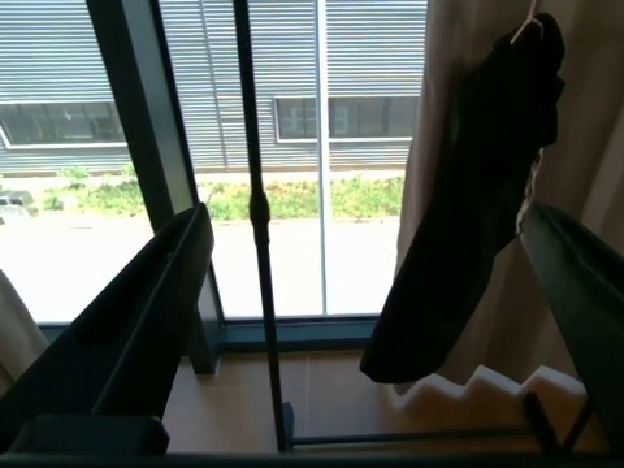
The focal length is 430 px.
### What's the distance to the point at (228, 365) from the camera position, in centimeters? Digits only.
140.6

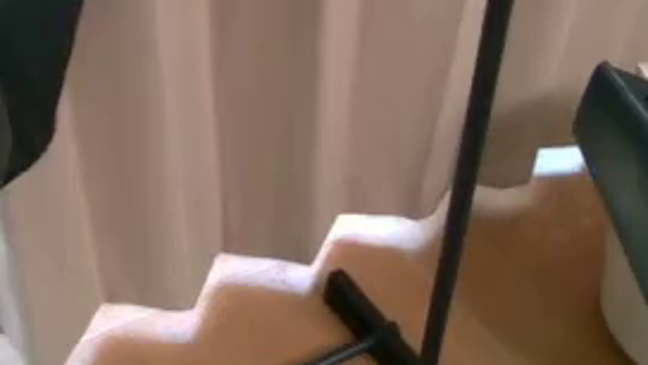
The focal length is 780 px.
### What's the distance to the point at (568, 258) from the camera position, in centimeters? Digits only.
121.3

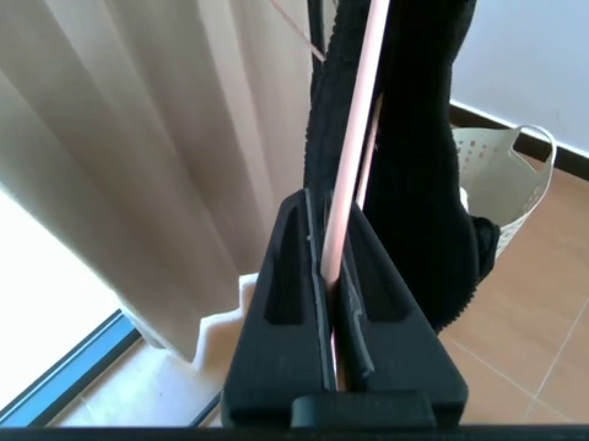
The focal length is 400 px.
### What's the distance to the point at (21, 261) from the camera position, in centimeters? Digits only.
90.3

